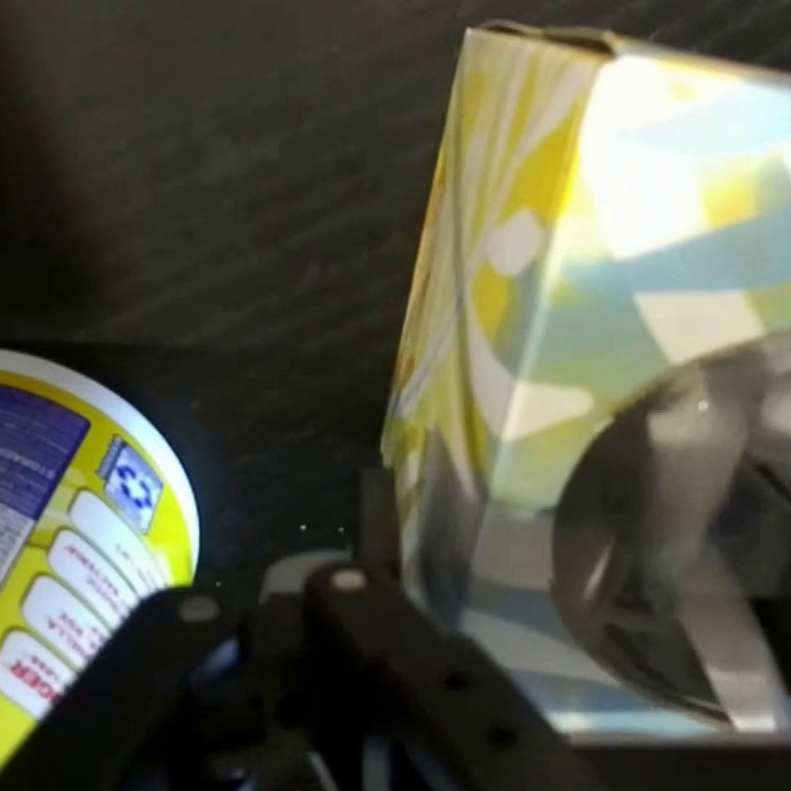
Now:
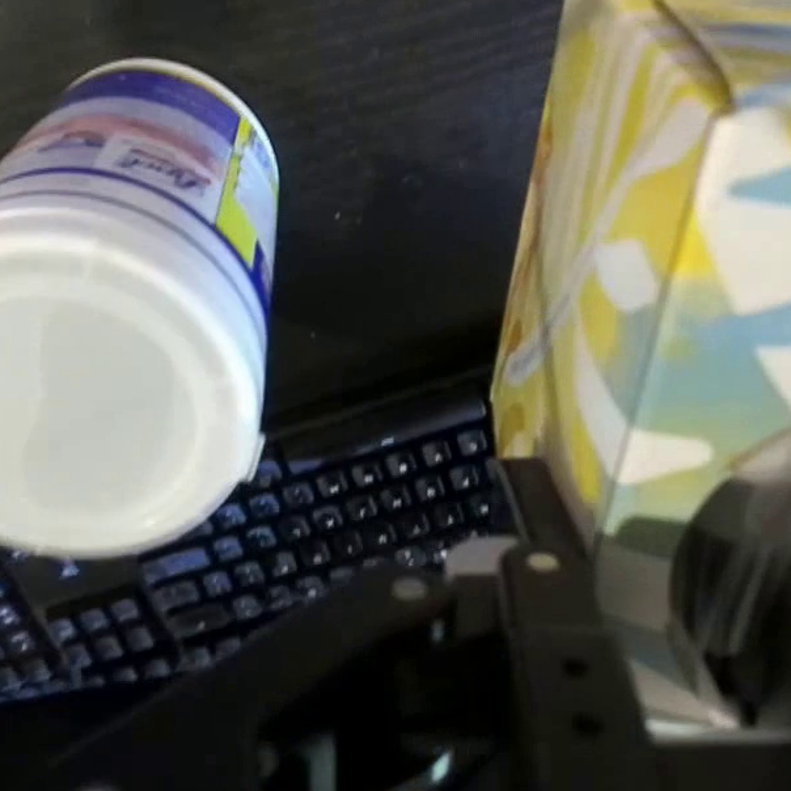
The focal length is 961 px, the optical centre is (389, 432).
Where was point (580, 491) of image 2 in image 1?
moved
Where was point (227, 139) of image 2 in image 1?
[35, 492]
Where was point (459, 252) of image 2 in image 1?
hidden
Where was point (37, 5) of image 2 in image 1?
out of view
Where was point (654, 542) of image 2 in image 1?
moved
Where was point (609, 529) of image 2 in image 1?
moved
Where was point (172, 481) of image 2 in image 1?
out of view
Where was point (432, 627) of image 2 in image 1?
on the gripper
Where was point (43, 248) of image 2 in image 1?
out of view
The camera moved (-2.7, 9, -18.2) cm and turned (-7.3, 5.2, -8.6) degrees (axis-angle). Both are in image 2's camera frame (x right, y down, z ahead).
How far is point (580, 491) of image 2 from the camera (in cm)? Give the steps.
Match in image 1: it moved, so can't triangulate
Depth: about 14.3 cm
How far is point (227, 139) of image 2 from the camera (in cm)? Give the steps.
Match in image 1: (35, 492)
Lens distortion: small
With the camera's turn undone = (35, 492) rotated by (7.3, -5.2, 8.6) degrees = (-65, 307)
Disparity in x = -65 - 227 = -292 px
Pixels from centre = -65 - 389 = -454 px
Depth = (focal length * move right - pixels from centre * move ahead) / disparity = (961 * (-2.7) - (-454) * (-18.2)) / (-292) = (-2594.7 - 8262.8) / (-292) = -10857.5 / (-292) = 37.2 cm
